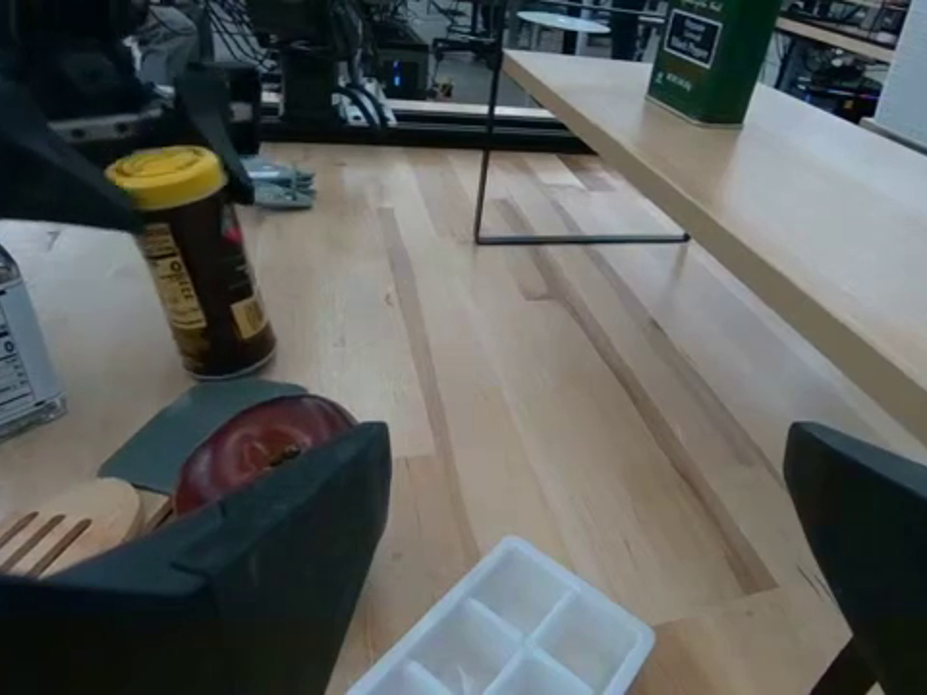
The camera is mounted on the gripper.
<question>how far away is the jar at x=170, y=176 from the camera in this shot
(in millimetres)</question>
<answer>The depth is 268mm.</answer>
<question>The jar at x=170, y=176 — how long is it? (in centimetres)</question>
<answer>About 11.6cm.</answer>
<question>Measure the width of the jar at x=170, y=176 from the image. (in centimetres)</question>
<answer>That'd be about 4.3cm.</answer>
